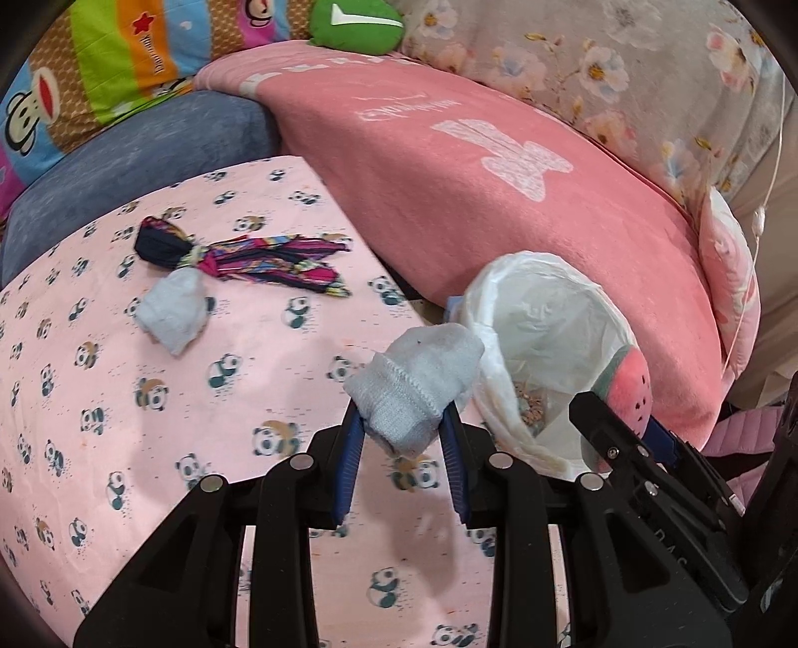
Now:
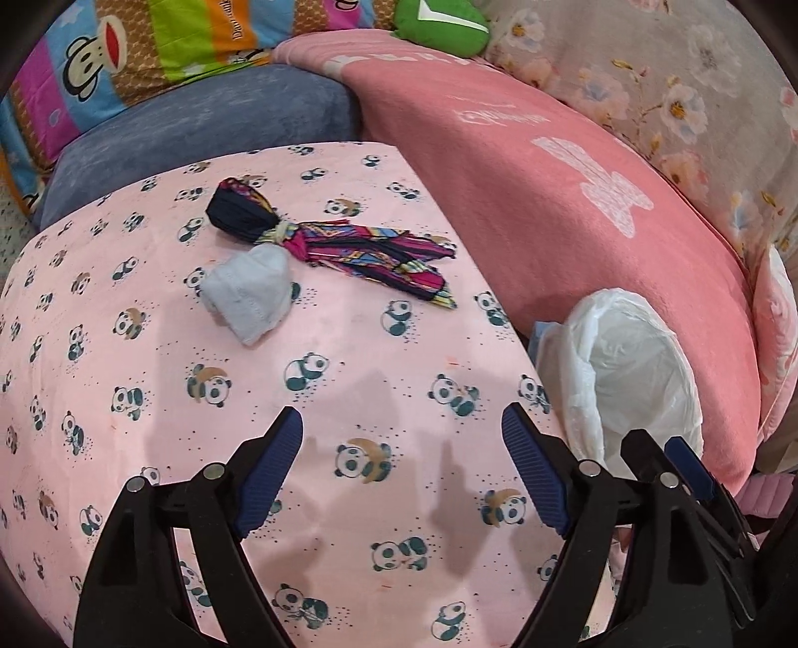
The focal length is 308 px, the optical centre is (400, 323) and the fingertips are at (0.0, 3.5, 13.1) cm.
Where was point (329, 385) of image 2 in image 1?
[243, 379]
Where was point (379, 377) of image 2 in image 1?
[283, 365]
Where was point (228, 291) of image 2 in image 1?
[154, 313]
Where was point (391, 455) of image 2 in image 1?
[298, 432]
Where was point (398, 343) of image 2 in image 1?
[298, 334]
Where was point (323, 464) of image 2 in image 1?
[243, 447]
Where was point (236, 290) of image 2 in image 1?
[159, 311]
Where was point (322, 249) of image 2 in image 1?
[229, 264]
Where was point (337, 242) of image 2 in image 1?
[239, 256]
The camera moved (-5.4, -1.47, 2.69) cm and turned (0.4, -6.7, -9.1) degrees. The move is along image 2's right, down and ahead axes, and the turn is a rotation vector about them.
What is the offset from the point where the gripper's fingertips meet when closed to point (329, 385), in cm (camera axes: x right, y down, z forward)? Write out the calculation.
Same point in image 1: (243, 379)
Lens distortion: too large to triangulate
Estimated depth ≈ 19.8 cm
Right of the camera ≈ -4.7 cm
Down from the camera ≈ 4.1 cm
From the fingertips = (right, down, depth) - fingertips = (-4.7, 4.1, 19.8) - (0.0, 3.5, 13.1) = (-4.7, 0.6, 6.7) cm
Between the fingers? no
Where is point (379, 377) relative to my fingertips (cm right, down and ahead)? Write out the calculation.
Same point in image 1: (283, 365)
Lens distortion: too large to triangulate
Estimated depth ≈ 20.7 cm
Right of the camera = (x - centre x) · depth / focal length = (379 - 400) · 20.7 / 308 = -1.4 cm
Down from the camera = (y - centre y) · depth / focal length = (377 - 323) · 20.7 / 308 = 3.6 cm
From the fingertips = (right, down, depth) - fingertips = (-1.4, 3.6, 20.7) - (0.0, 3.5, 13.1) = (-1.4, 0.1, 7.6) cm
Between the fingers? no
